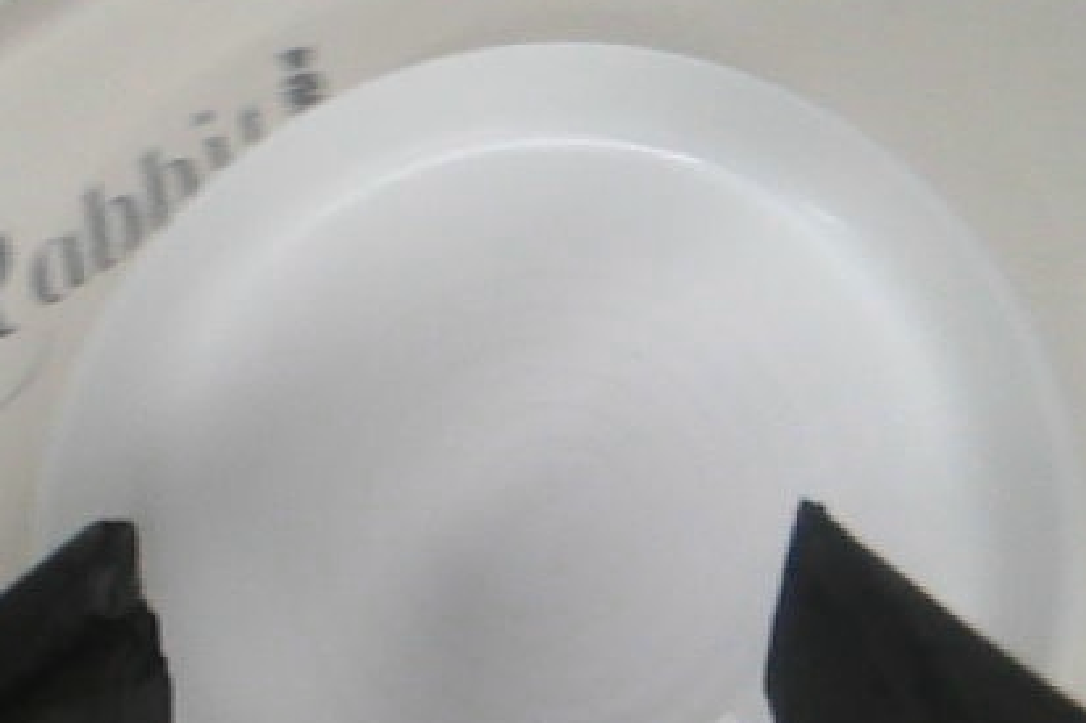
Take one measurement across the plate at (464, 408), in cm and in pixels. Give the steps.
Real size: about 18.8 cm
Edge pixels: (38, 529), (1074, 529)
Size in the image = 1074 - 38 = 1036 px
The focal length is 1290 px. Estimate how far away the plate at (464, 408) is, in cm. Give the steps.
Distance from the camera = focal length * real size / size in the image = 1290 * 18.8 / 1036 = 23.4 cm
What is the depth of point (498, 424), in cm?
25.3
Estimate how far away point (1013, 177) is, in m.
0.273
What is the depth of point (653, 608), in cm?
24.4
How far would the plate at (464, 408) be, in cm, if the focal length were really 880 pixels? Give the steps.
Distance from the camera = focal length * real size / size in the image = 880 * 18.8 / 1036 = 16.0 cm
